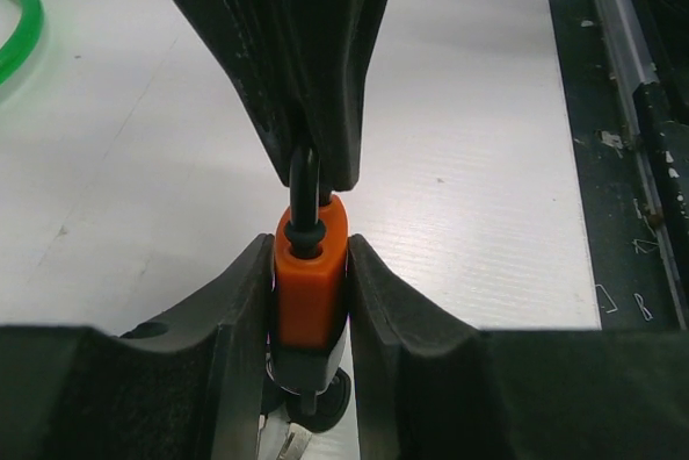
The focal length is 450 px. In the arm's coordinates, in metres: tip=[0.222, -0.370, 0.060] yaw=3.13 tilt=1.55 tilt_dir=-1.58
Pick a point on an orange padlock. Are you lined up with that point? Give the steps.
Orange padlock: pixel (310, 280)
Where the gripper would land if lowered straight down: (309, 244)
Offset right in the picture ≈ 0.001 m
Offset up in the picture ≈ -0.026 m
Picture right, in the arm's axes = (cos(yaw), sin(yaw)) = (cos(3.13), sin(3.13)) = (-1.000, 0.012)
Picture up, in the arm's axes = (-sin(yaw), cos(yaw)) = (-0.012, -1.000)
Move = offset right * picture right + offset up * picture up = 0.001 * (-1.000, 0.012) + (-0.026) * (-0.012, -1.000) = (-0.001, 0.026) m
New position = tip + move = (0.222, -0.370) + (-0.001, 0.026) = (0.221, -0.344) m
Length of the move = sqrt((-0.001)^2 + 0.026^2) = 0.026 m
Lined up (within 0.02 m)? 0.026 >= 0.02, so no
